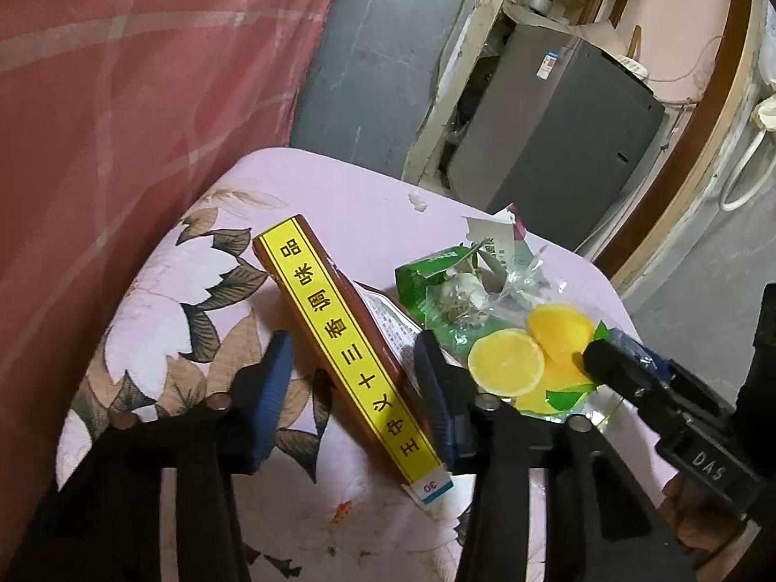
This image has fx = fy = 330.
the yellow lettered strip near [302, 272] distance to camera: 12 cm.
